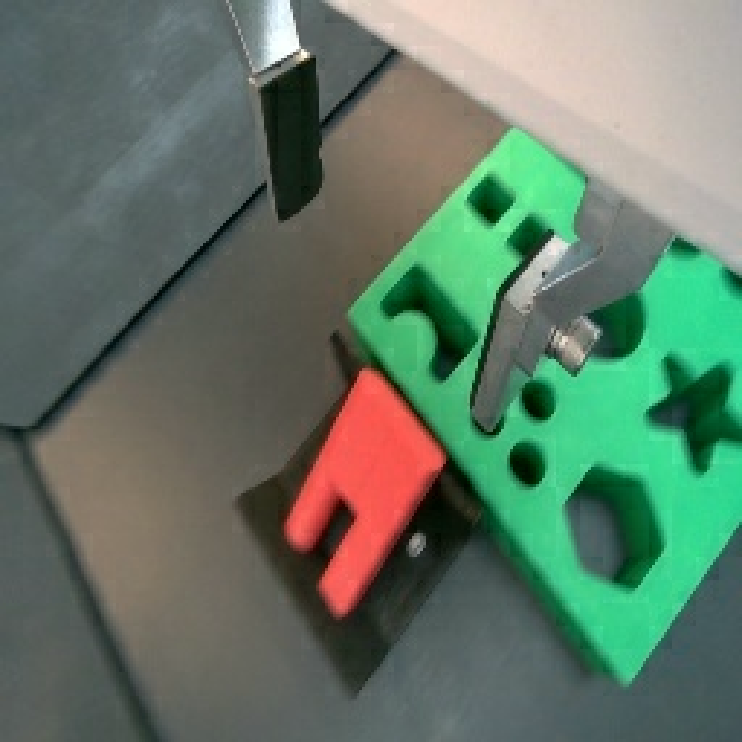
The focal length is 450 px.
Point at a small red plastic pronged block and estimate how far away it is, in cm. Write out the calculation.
Pixel: (378, 459)
Opposite edges: (313, 467), (404, 523)
Span in the image = √((404 - 313)² + (523 - 467)²) = 107 px
Physical span ≈ 6.5 cm
Distance = focal length · physical span / span in the image = 450 · 6.5 / 107 = 27.3 cm
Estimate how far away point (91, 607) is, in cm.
32.9
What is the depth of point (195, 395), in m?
0.367
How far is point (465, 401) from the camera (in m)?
0.285
